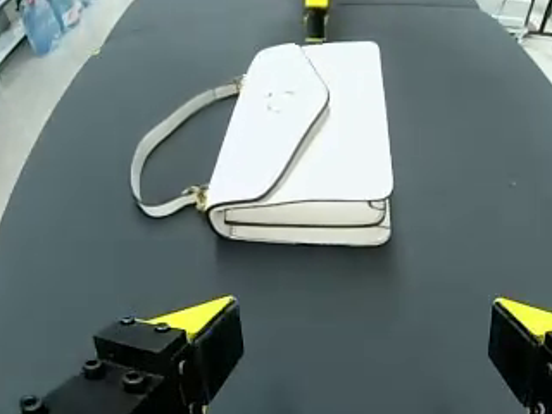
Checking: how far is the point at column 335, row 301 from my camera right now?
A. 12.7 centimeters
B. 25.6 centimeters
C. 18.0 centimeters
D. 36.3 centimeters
B

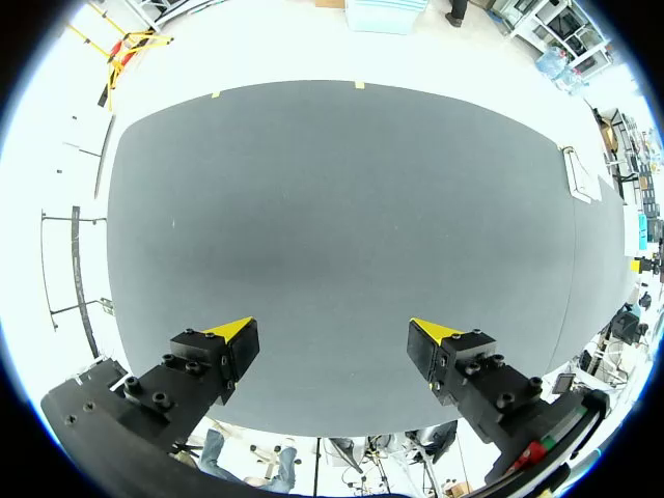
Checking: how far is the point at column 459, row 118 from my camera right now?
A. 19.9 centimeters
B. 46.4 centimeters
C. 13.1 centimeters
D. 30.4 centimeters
D

